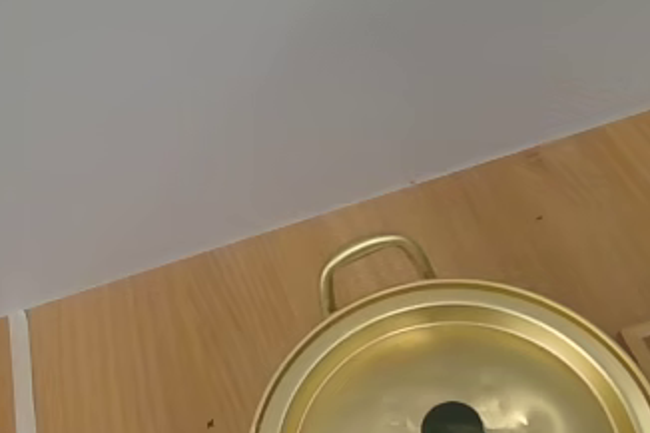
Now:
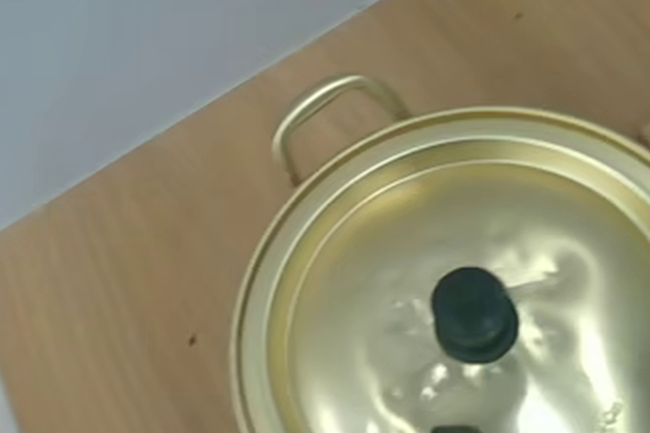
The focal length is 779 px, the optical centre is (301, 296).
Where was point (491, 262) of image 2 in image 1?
[477, 405]
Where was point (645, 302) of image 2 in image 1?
out of view
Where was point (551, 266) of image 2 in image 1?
[524, 419]
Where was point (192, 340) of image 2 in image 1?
[210, 424]
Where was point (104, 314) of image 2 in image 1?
[139, 385]
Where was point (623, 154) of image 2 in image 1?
[597, 344]
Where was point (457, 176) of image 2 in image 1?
[463, 333]
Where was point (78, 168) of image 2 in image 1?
[147, 259]
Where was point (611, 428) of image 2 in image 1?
out of view
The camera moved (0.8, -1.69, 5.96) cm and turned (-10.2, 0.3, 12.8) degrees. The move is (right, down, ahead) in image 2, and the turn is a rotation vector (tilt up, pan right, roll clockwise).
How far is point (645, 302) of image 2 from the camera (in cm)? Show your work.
In image 1: out of view, so can't triangulate
Depth: about 24.8 cm
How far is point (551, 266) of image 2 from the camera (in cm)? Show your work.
In image 1: (524, 419)
Lens distortion: small
With the camera's turn undone = (524, 419) rotated by (10.2, -0.3, -12.8) degrees = (524, 229)
Parallax in y = 229 - 266 = -37 px
Pixels from centre = 229 - 296 = -67 px
Depth = (focal length * move down - pixels from centre * move ahead) / parallax = (779 * (-1.69) - (-67) * 5.96) / (-37) = (-1316.51 - (-399.32)) / (-37) = -917.19 / (-37) = 24.8 cm
